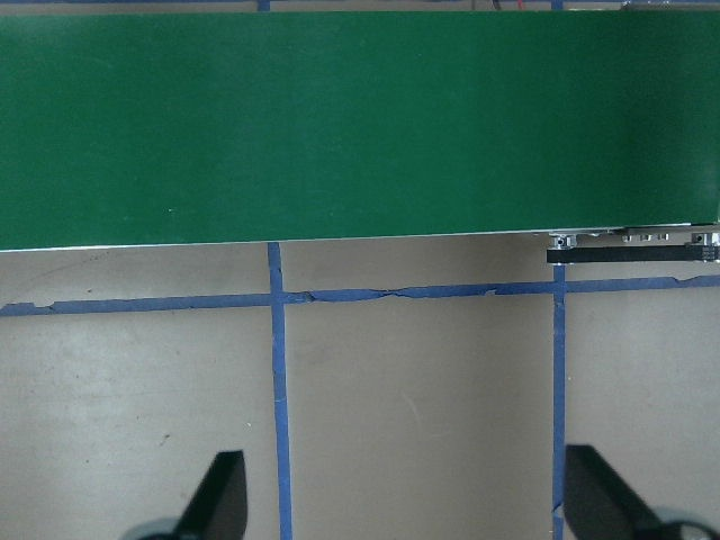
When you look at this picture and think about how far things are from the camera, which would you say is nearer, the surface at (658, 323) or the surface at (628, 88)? Pretty sure it's the surface at (628, 88).
